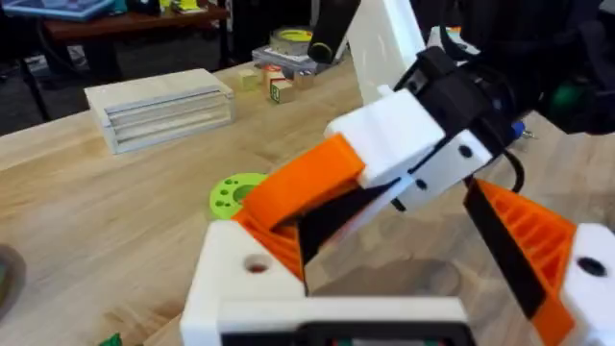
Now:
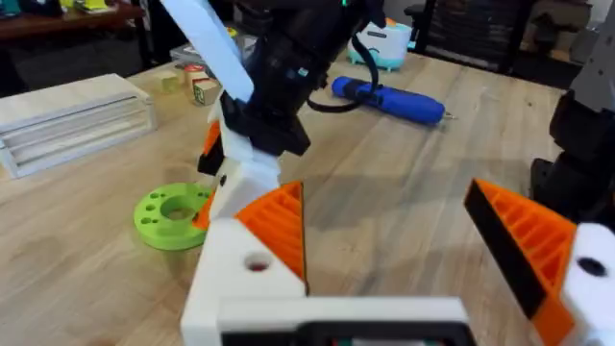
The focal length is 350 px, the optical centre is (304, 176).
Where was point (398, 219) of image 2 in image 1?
[462, 234]
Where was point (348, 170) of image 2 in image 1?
hidden
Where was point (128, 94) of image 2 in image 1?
[213, 88]
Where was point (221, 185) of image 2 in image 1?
hidden
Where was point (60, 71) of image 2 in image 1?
[150, 64]
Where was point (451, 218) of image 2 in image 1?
hidden
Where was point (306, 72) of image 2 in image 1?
moved
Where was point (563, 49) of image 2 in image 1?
out of view
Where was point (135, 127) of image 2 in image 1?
[215, 118]
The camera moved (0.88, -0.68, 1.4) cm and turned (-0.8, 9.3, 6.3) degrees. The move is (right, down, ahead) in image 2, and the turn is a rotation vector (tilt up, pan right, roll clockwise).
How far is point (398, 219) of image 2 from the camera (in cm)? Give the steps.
Match in image 1: (462, 234)
Lens distortion: small
With the camera's turn undone = (462, 234) rotated by (0.8, -9.3, -6.3) degrees = (402, 212)
Shift in y = 212 - 219 = -7 px, too small to triangulate
Depth ~ 41.3 cm
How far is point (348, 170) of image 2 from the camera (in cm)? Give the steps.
Match in image 1: hidden, so can't triangulate
Depth ~ 48.2 cm
